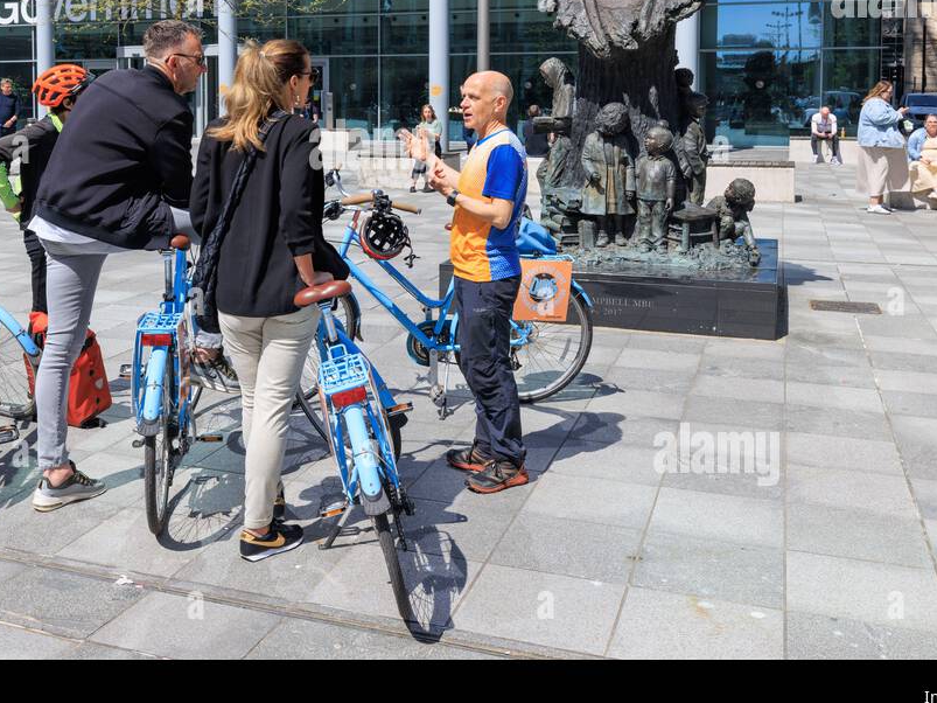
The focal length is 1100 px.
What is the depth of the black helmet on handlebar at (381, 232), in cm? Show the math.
Edges: (358, 235), (409, 235)
Actual span ≈ 24.5 cm
Span in the image = 409 - 358 = 51 px
Distance from the camera = focal length × actual span / span in the image = 1100 × 24.5 / 51 = 528.4 cm
